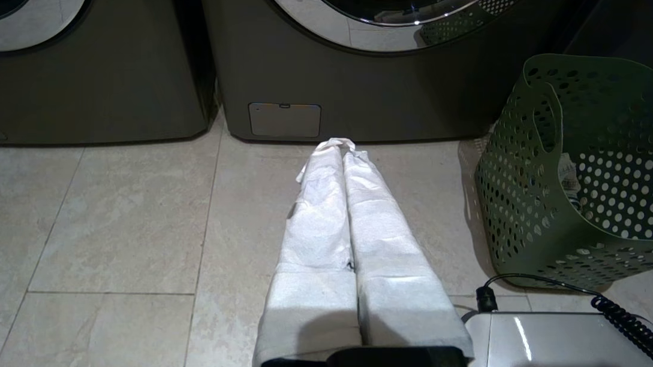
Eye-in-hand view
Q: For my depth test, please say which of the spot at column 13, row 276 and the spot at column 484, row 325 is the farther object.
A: the spot at column 13, row 276
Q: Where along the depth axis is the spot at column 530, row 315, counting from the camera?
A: 20.6 inches
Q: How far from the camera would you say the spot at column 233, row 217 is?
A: 33.1 inches
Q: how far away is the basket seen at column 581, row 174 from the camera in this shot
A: 34.6 inches
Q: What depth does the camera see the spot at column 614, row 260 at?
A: 23.7 inches
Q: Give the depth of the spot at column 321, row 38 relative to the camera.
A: 27.3 inches
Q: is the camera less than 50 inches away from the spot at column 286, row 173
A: yes
